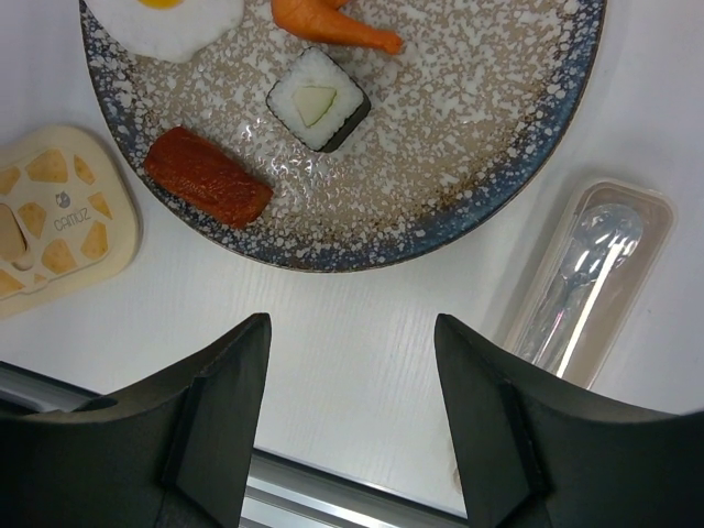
Q1. How wide is the sushi roll at pixel (319, 103) from the gripper's point of view?
A: 0.044 m B: 0.025 m
A1. A

Q2. Estimate, in the real 3D scene, the distance from the speckled plate at pixel (475, 103) to the fried egg at pixel (167, 30).
A: 0.627 m B: 0.173 m C: 0.330 m
A2. B

